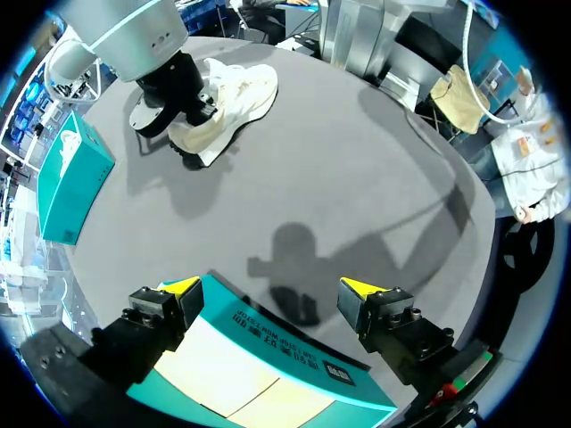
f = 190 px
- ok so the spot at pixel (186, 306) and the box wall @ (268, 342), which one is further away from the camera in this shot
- The box wall @ (268, 342)
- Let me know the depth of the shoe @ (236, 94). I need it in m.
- 0.28 metres
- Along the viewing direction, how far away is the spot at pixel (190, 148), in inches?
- 11 inches
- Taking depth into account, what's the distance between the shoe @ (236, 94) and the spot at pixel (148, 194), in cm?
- 27 centimetres
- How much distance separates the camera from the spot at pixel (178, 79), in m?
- 0.16 metres
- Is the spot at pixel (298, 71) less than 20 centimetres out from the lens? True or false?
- False
